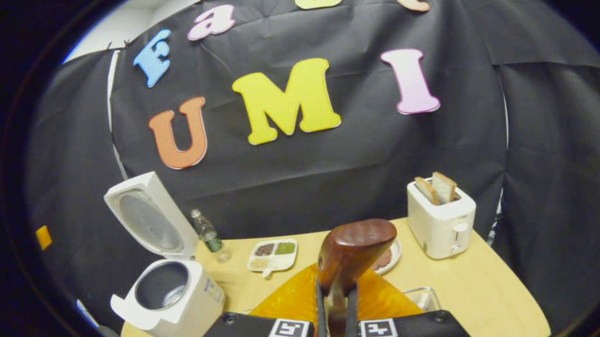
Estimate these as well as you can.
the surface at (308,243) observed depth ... 649 mm
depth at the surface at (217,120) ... 756 mm
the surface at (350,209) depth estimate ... 796 mm
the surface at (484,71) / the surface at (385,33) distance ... 483 mm
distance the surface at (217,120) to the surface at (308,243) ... 620 mm
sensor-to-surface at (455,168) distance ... 682 mm
